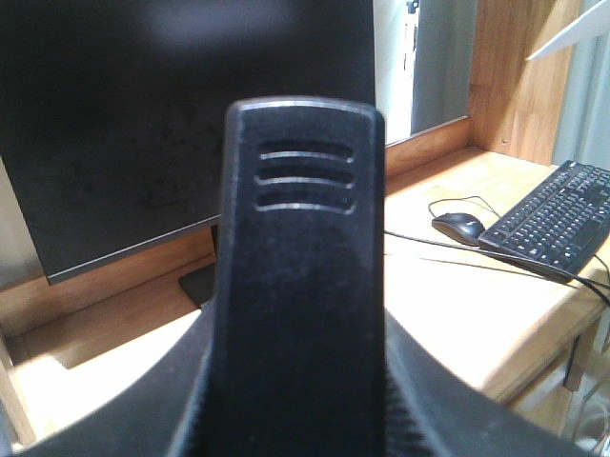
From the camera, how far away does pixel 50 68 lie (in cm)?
49.3

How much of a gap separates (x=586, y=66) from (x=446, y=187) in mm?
683

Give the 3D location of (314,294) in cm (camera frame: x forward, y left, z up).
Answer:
(9.1, -0.4, -1.7)

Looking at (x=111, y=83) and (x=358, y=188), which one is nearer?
(x=358, y=188)

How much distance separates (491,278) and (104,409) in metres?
0.760

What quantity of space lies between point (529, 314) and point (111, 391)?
1.874 feet

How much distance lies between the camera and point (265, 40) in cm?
62.5

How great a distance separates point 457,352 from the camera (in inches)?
24.08

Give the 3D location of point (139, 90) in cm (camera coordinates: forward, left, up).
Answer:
(54.9, 17.7, 13.4)

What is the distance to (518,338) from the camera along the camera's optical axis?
628 millimetres

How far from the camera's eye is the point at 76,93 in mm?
512

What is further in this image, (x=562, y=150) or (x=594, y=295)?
(x=562, y=150)

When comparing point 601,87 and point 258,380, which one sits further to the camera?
point 601,87

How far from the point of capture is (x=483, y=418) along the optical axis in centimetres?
6.9

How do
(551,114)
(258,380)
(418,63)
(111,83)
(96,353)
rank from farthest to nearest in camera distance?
1. (418,63)
2. (551,114)
3. (96,353)
4. (111,83)
5. (258,380)

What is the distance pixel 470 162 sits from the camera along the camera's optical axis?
46.09 inches

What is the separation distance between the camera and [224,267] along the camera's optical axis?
0.301 feet

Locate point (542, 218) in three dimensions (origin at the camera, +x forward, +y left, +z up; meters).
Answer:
(0.849, -0.445, -0.021)

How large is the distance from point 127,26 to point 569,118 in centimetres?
135.6

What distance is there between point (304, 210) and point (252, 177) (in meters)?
0.013

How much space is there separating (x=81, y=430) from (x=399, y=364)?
0.177ft

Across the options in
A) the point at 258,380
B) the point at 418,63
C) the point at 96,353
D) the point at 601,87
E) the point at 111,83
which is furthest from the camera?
the point at 418,63

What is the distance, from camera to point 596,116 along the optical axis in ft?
4.528
